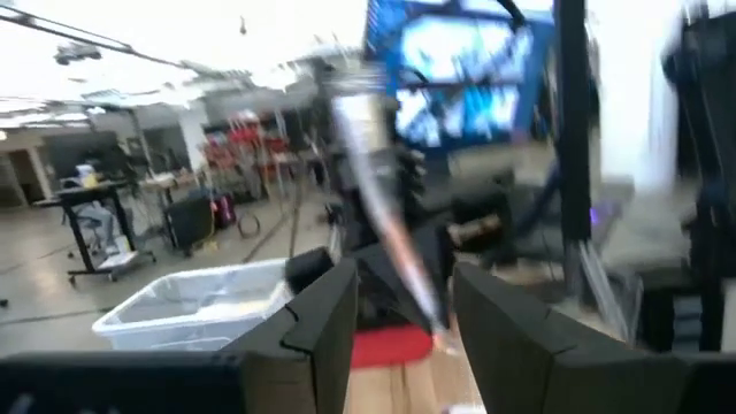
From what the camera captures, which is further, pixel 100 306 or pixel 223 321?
pixel 100 306

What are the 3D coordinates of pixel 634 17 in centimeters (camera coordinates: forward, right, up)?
(335.8, 240.0, 175.9)

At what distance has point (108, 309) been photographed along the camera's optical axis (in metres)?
2.967

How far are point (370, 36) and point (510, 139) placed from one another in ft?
2.141

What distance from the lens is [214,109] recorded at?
5.032 metres

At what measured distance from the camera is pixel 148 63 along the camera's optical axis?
435.8cm

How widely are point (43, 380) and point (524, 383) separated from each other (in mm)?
68

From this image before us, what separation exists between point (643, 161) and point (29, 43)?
20.293ft

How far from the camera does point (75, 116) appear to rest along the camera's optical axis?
4483mm

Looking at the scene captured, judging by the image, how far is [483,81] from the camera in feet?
3.455

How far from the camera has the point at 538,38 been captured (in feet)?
3.621

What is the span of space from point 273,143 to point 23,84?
8.828 feet

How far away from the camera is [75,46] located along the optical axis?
12.854ft

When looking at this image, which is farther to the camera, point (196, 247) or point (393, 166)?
point (196, 247)

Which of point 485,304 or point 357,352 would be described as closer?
point 485,304

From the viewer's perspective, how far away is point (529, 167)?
4.285 feet

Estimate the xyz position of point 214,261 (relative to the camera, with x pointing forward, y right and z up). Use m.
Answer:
(3.735, -1.578, -0.514)

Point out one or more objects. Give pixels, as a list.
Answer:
- wrapped toothbrush (385,219)
